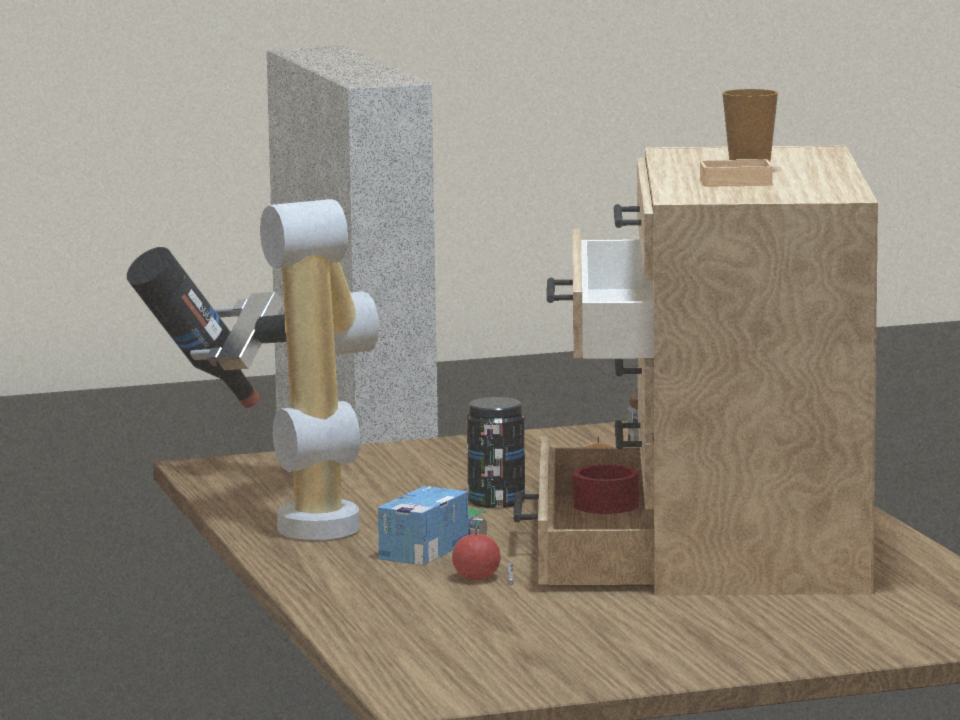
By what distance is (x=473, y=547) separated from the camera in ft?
13.976

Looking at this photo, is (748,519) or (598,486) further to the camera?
(598,486)

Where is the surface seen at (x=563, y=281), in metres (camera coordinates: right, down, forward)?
(0.114, -0.107, 4.420)

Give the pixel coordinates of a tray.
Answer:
(736,173)

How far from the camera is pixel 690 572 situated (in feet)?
13.775

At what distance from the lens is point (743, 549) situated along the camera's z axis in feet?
13.747

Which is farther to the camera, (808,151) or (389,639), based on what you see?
(808,151)

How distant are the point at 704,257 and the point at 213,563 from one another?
321.8cm

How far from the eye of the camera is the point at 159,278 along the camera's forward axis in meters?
4.734

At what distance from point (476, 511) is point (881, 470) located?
3397mm

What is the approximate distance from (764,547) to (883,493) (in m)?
3.525

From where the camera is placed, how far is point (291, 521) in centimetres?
448.6

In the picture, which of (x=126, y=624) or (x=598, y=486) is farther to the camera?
(x=126, y=624)

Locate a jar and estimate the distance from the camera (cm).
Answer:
(495, 451), 462.2 cm

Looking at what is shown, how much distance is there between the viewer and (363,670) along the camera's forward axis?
3.913 m

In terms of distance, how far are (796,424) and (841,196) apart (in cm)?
29.7

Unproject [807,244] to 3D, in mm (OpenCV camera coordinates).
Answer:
(415, -146, 4103)

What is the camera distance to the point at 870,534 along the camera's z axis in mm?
4181

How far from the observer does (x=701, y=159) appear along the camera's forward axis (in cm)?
446.1
